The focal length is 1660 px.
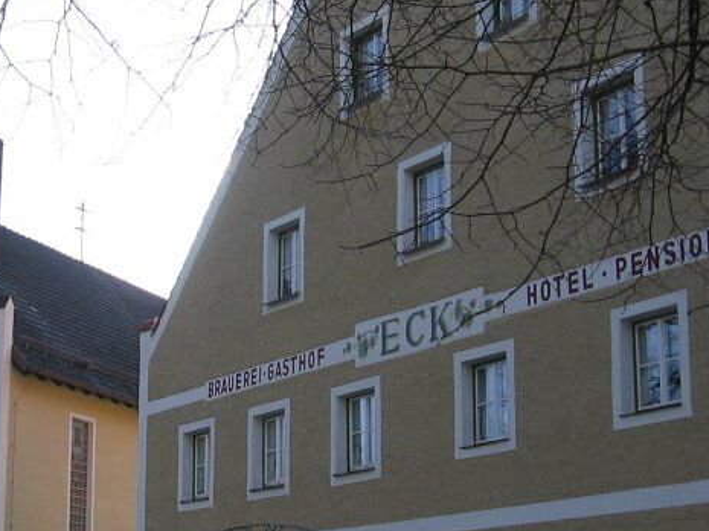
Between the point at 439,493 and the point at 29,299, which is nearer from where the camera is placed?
the point at 439,493

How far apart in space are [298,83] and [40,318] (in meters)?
26.6

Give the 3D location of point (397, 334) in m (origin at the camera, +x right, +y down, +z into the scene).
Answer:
(0.61, 1.00, 23.90)

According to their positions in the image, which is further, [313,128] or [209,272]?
[209,272]

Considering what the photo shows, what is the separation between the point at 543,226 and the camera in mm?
20826

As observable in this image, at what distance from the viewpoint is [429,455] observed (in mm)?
23001

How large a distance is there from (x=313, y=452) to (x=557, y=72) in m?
17.5

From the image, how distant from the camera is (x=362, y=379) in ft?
80.4

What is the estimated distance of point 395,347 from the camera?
23.9m

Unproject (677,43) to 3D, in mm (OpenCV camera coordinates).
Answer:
(1582, -1086, 8259)

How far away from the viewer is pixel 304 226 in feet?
86.7

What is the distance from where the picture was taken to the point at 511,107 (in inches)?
344

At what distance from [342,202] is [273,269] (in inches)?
85.6

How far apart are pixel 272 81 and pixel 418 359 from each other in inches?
572

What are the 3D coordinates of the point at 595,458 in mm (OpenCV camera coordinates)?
(2911, 2336, 20179)

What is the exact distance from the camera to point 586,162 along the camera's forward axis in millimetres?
18728

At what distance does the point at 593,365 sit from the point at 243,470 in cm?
825

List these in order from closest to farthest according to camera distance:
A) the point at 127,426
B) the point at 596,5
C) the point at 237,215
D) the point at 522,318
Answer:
the point at 596,5 < the point at 522,318 < the point at 237,215 < the point at 127,426

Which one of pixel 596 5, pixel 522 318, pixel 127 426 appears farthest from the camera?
pixel 127 426

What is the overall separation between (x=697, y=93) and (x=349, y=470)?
1653 centimetres

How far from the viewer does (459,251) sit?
75.1 ft

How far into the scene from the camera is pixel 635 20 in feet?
29.5

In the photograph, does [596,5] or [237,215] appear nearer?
[596,5]
